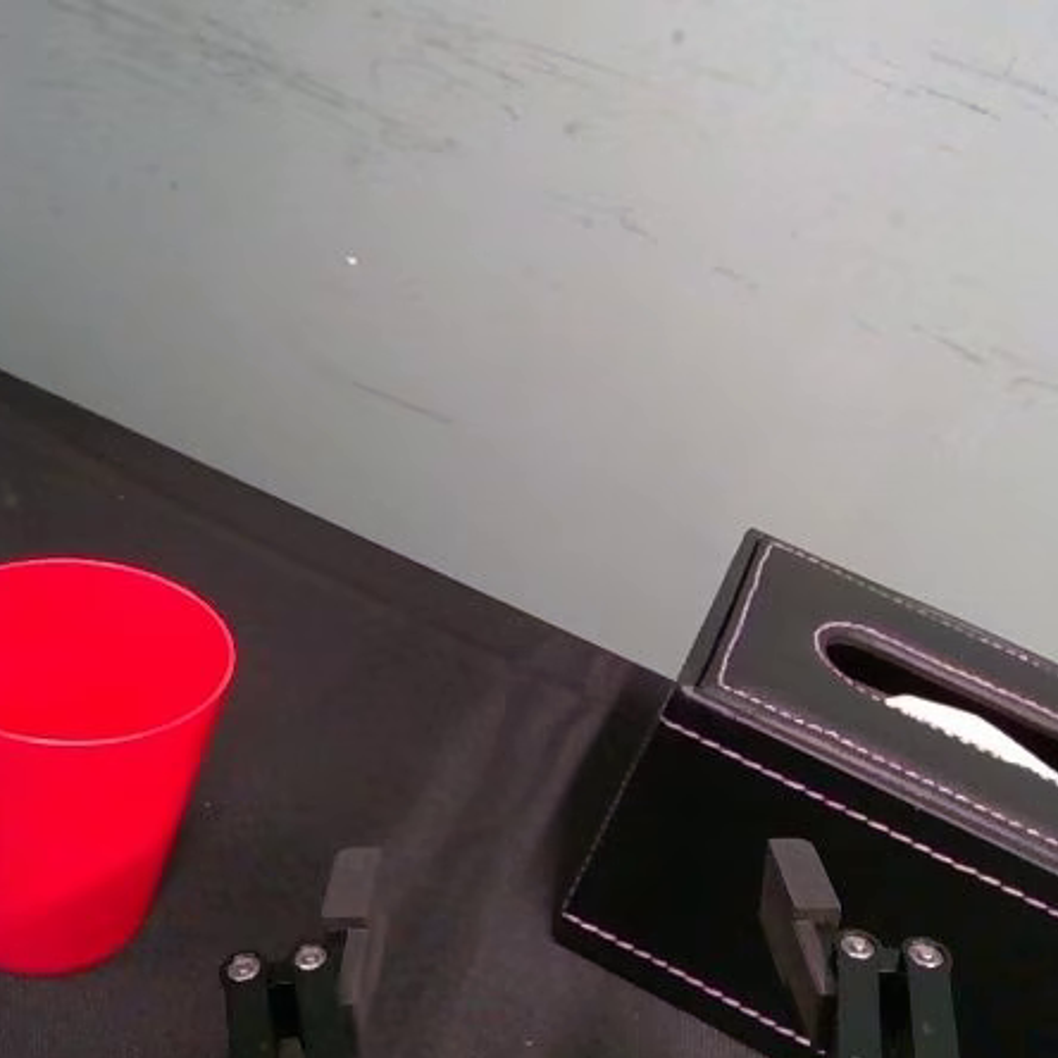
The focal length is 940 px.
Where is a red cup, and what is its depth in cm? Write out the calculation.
Pixel: (67, 680)
Edges: (49, 557), (123, 941)
Apparent size = sqrt((123 - 49)^2 + (941 - 557)^2) = 391 px
Real size: about 9.3 cm
Depth = focal length * real size / apparent size = 940 * 9.3 / 391 = 22.4 cm
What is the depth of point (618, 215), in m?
0.627
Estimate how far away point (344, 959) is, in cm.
15.3
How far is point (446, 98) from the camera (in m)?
0.632
